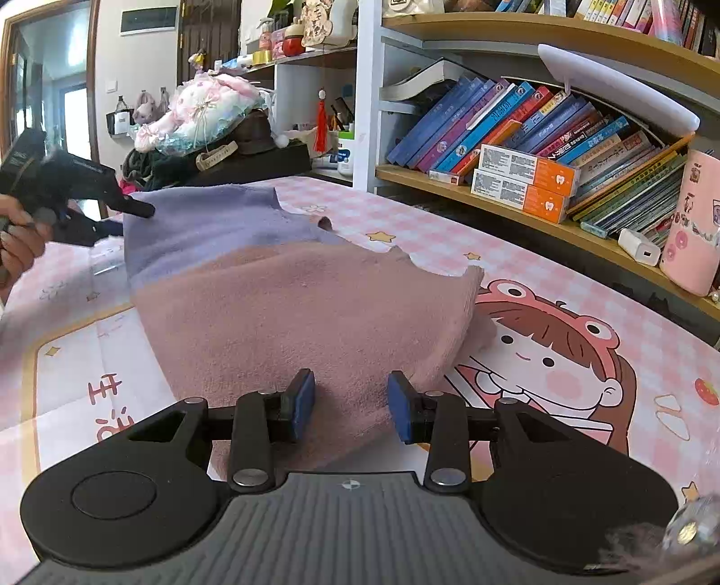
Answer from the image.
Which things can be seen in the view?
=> The view includes a cloth, a table with a cartoon-patterned cover, shelves of books, orange and white boxes, a pink cup, a hand holding a second black gripper, and the black gripper in the foreground.
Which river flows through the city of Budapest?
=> The Danube flows through Budapest.
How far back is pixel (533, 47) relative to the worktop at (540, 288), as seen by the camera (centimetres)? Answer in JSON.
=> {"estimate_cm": 5.5}
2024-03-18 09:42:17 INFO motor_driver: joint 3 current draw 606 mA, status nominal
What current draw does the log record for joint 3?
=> 606 mA
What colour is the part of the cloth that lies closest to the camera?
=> The nearest part of the cloth is a dusty pink-brown colour.
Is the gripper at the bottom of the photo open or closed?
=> The gripper is open, with a clear gap between its two jaws.
